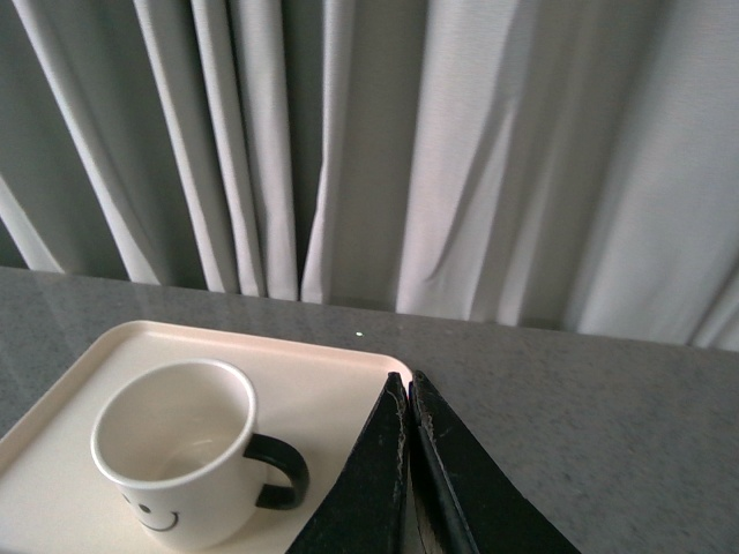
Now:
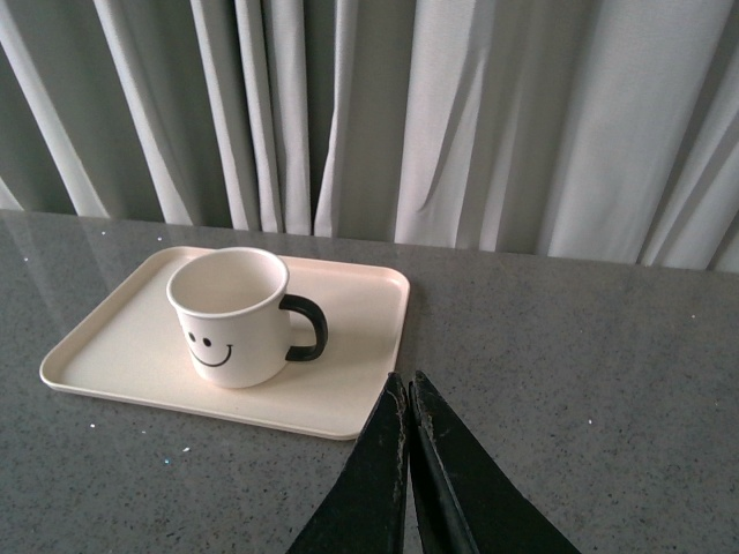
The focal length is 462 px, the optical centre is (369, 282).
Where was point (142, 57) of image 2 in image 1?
[89, 98]
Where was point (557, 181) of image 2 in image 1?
[593, 248]
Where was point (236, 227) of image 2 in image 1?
[210, 289]
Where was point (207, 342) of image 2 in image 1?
[145, 508]
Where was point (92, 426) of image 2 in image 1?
out of view
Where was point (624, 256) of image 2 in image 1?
[673, 336]
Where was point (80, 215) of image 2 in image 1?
[30, 268]
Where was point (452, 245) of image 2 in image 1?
[465, 317]
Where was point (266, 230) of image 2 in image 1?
[245, 293]
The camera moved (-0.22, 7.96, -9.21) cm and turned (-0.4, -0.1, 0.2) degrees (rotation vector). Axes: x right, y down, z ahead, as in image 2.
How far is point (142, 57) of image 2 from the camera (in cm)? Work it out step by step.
In image 1: (89, 98)
Lens distortion: small
With the camera's turn undone = (89, 98) rotated by (0.4, 0.1, -0.2) degrees = (89, 95)
Shift in x = 89 − 142 = -53 px
Pixels from centre = 89 − 369 = -280 px
Depth = (focal length × move right − pixels from centre × move ahead) / shift = (462 × (-0.22) − (-280) × (-9.21)) / (-53) = (-101.64 − 2578.8) / (-53) = -2680.44 / (-53) = 50.6 cm
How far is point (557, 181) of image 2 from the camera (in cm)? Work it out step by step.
In image 1: (593, 248)
Lens distortion: small
With the camera's turn undone = (593, 248) rotated by (0.4, 0.1, -0.2) degrees = (594, 244)
Shift in y = 244 − 181 = 63 px
Pixels from centre = 244 − 282 = -38 px
Depth = (focal length × move down − pixels from centre × move ahead) / shift = (462 × 7.96 − (-38) × (-9.21)) / 63 = (3677.52 − 349.98) / 63 = 3327.54 / 63 = 52.8 cm
